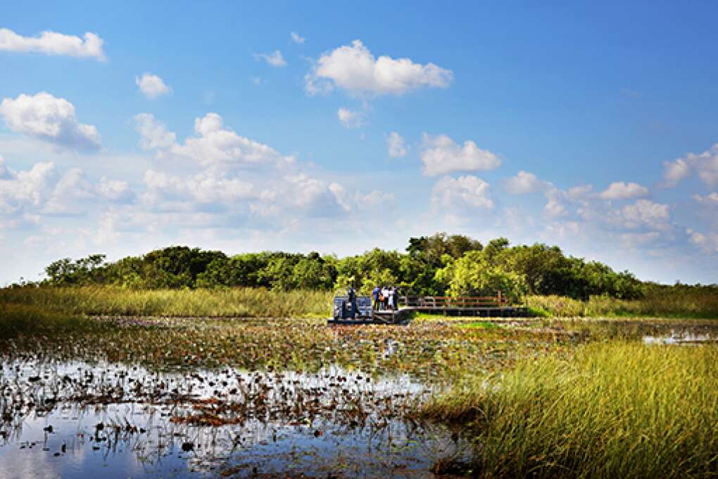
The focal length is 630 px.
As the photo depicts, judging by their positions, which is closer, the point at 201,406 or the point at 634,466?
the point at 634,466

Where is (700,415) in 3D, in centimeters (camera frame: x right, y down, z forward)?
(426, 220, 791)

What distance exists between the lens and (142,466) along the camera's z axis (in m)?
7.82

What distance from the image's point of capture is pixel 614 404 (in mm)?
8242

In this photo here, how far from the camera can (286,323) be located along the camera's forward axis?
1189 inches

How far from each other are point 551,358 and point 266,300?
3007 cm

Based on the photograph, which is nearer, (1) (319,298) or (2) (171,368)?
(2) (171,368)

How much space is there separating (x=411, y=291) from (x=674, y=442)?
40.7m

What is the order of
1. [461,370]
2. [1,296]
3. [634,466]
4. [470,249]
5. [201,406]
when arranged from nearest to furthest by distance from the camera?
[634,466] → [201,406] → [461,370] → [1,296] → [470,249]

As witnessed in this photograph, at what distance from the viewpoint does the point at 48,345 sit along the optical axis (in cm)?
1805

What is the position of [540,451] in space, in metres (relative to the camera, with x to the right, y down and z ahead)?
(2.17, 2.53, 7.58)

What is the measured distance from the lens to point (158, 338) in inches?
838

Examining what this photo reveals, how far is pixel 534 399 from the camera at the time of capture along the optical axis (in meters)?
8.95

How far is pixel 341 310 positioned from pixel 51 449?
23.5m

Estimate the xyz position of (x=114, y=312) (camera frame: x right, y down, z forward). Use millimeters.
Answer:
(-13676, 4073, 35469)

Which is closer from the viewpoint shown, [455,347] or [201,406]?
[201,406]

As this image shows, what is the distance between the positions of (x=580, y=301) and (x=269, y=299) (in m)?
21.9

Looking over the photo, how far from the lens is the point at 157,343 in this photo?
19.8 metres

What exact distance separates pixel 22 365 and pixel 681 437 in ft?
45.9

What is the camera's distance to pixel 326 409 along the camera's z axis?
1076 centimetres

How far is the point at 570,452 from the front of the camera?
7.47 meters

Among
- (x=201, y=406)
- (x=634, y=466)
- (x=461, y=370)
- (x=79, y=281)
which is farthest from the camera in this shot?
(x=79, y=281)

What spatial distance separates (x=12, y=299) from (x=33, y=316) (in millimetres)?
10617
